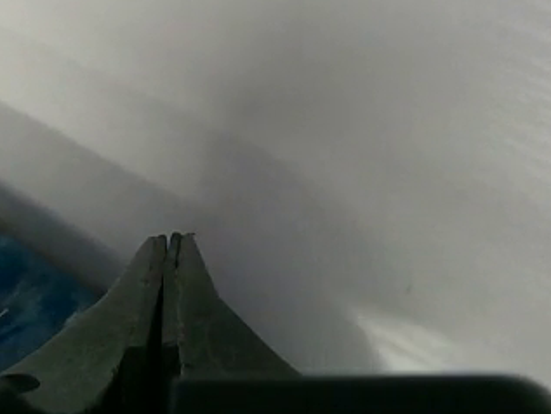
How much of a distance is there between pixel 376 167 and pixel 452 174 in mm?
16

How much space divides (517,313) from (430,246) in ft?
0.072

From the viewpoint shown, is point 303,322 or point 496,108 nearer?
point 496,108

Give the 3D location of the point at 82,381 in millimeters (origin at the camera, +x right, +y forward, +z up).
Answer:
(-21, 73, -19)

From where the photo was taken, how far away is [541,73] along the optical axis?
13.6cm

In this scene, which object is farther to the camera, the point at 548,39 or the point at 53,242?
the point at 53,242

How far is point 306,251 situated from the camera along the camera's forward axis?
160 mm

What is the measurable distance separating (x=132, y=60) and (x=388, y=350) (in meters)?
0.089

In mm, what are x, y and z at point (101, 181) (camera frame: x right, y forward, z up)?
(-44, 171, 6)

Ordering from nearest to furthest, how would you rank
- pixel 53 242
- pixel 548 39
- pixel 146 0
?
pixel 548 39 < pixel 146 0 < pixel 53 242

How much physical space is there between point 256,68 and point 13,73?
2.63 inches

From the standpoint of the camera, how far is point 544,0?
13.2cm

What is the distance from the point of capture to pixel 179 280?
0.372ft

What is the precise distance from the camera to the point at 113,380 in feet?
0.243

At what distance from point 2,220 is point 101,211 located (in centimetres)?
3.3

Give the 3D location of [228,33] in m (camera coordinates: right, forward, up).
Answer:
(-0.011, 0.152, 0.039)

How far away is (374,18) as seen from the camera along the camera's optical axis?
0.142 metres

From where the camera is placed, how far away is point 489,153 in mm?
143

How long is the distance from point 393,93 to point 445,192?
23 mm

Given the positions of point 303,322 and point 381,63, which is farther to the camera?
point 303,322

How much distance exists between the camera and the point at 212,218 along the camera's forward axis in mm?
164

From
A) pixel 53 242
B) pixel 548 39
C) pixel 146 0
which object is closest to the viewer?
pixel 548 39

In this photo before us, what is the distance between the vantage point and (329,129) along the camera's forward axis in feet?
0.495
